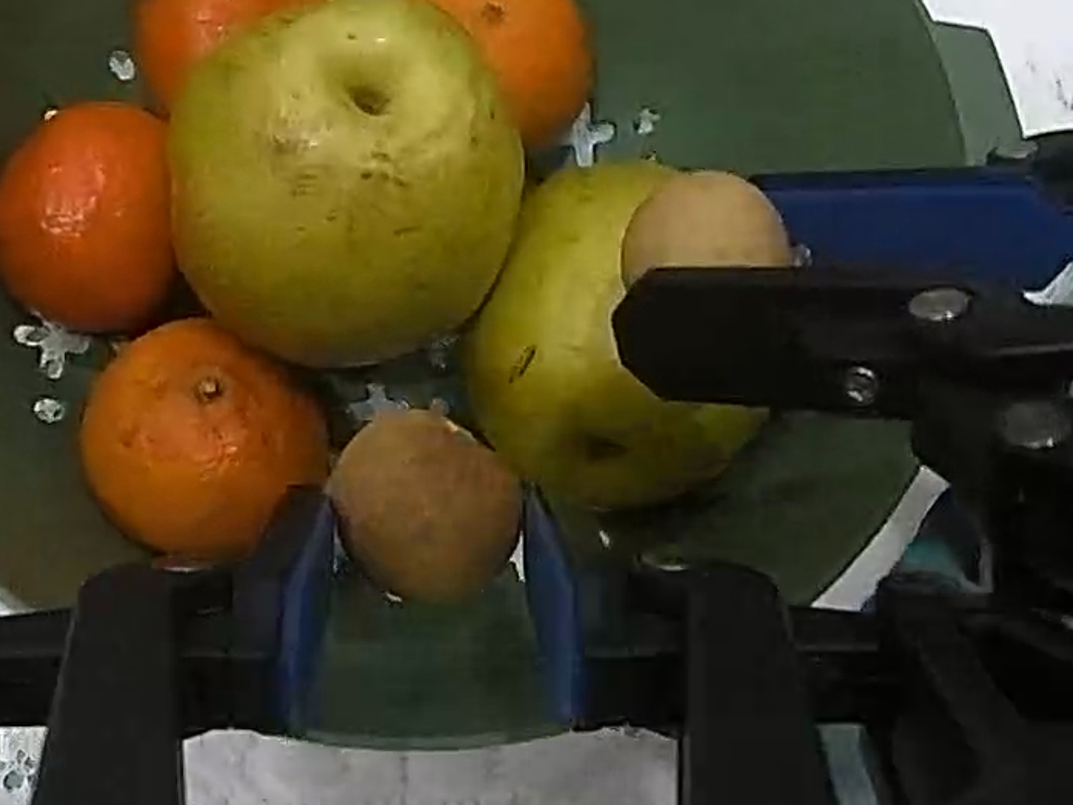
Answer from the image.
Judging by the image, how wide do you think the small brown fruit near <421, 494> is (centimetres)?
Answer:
2.7
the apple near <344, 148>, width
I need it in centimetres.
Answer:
5.7
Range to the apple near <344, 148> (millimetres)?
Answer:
171
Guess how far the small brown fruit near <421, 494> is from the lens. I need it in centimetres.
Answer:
15.0
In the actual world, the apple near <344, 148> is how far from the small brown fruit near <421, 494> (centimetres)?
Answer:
5.3
